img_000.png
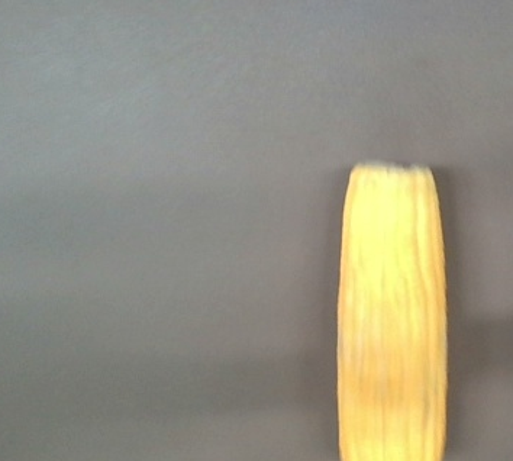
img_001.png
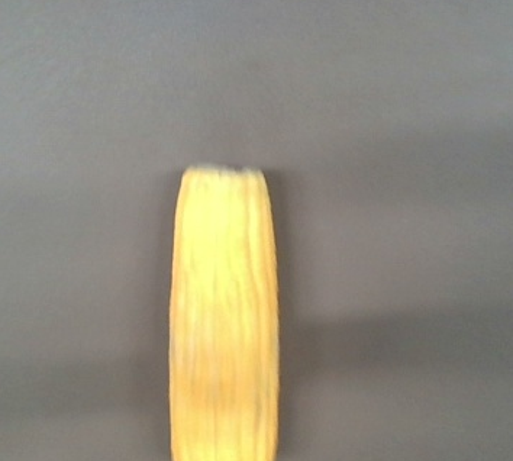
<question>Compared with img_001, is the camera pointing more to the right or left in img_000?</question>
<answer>left</answer>
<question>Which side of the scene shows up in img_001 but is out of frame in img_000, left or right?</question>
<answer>right</answer>
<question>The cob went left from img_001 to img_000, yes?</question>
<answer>no</answer>
